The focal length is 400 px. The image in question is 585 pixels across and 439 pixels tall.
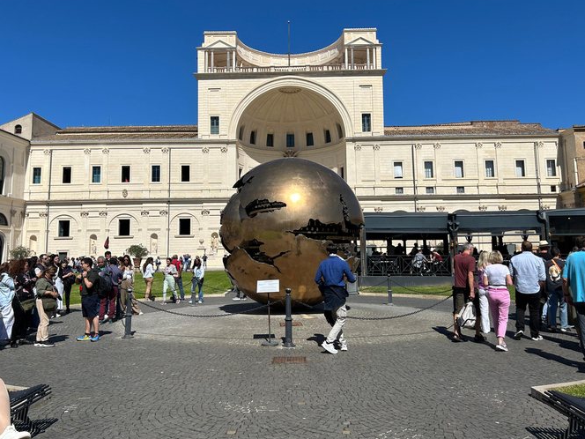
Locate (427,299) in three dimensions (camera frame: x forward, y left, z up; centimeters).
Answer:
(1615, -540, -319)

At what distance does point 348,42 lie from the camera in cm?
4708

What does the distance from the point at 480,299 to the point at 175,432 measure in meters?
6.85

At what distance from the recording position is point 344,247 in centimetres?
1016

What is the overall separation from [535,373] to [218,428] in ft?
16.1

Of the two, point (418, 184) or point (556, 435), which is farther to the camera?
point (418, 184)

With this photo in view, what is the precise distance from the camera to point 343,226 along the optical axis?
10.1 m

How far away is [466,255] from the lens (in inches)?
339

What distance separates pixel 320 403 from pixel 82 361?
452cm

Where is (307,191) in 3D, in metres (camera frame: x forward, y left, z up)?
(9.81, -0.35, 0.68)

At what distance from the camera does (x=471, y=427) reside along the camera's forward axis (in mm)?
4191

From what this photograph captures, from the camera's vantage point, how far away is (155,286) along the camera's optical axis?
2188 centimetres

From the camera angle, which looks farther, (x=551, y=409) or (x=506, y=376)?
(x=506, y=376)

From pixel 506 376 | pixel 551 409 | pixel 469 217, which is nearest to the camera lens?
pixel 551 409

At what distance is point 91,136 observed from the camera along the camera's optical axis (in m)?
47.5

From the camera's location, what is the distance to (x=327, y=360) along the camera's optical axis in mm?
6838

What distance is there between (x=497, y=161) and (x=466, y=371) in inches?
1754

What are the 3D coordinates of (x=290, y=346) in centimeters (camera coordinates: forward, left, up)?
(772, 5, -246)

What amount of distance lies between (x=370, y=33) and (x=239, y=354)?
48301 millimetres

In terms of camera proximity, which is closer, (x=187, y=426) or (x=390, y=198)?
(x=187, y=426)

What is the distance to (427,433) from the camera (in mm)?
4040

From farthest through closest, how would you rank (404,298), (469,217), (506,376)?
(469,217) > (404,298) > (506,376)

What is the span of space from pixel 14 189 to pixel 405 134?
4358 centimetres
